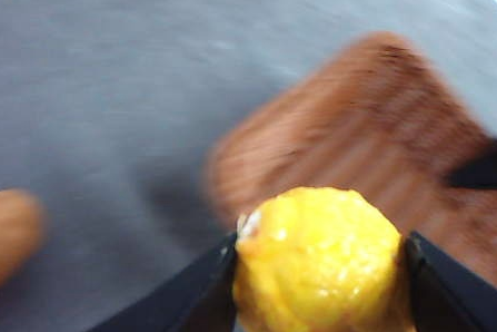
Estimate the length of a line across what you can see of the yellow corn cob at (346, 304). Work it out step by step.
Actual size ≈ 3.9 cm
Endpoints: (243, 326), (407, 292)
Size in the image = √((407 − 243)² + (326 − 292)²) = 167 px
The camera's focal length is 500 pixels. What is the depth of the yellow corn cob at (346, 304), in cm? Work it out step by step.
Depth = focal length × actual size / size in the image = 500 × 3.9 / 167 = 11.7 cm
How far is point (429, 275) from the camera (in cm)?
10.7
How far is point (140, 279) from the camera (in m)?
0.40
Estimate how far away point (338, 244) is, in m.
0.11
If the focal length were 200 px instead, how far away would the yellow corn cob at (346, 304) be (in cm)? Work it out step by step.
Depth = focal length × actual size / size in the image = 200 × 3.9 / 167 = 4.7 cm
